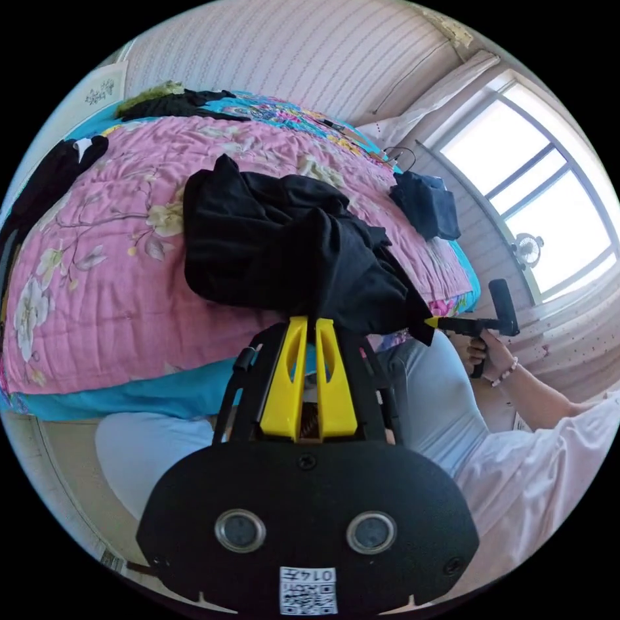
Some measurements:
Prompt: Which one is closer to the lens, pixel (418,380) or pixel (206,359), in this image?
Response: pixel (206,359)

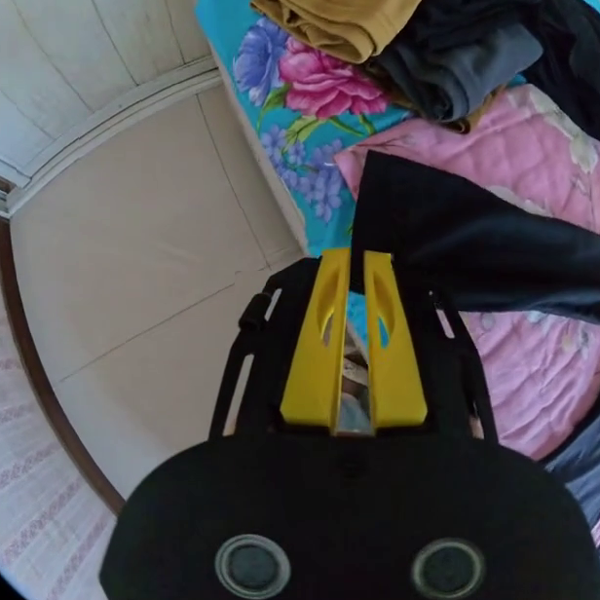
Prompt: Which one is closer to the lens, the pink floral quilt located at (563,356) or the black long sleeve located at (496,248), in this image?
Response: black long sleeve

